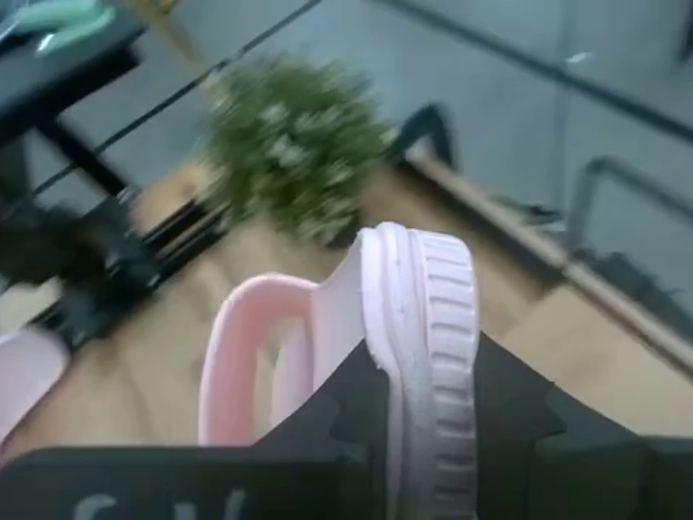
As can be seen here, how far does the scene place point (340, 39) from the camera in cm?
237.7

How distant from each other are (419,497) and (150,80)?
10.219 ft

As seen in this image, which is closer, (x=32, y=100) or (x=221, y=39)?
(x=32, y=100)

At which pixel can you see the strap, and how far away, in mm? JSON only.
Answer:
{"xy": [249, 360], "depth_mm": 225}

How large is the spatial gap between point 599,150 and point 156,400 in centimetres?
151.8

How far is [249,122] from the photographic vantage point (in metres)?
0.38

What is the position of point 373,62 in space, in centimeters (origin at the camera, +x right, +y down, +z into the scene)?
(12.8, -92.2, 217.8)

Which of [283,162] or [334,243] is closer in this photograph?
[283,162]

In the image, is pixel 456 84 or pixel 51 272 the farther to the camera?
pixel 456 84

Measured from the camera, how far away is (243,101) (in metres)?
0.38

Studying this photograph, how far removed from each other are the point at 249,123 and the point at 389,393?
338 millimetres

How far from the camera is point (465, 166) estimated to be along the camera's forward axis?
1.66 m

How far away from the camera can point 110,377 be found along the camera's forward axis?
1.816 ft

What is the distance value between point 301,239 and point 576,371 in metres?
0.25

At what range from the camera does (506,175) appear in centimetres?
157.3

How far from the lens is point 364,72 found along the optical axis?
2163 millimetres

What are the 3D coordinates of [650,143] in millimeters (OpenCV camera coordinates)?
(980, -375, 1432)

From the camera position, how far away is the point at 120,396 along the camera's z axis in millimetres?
535
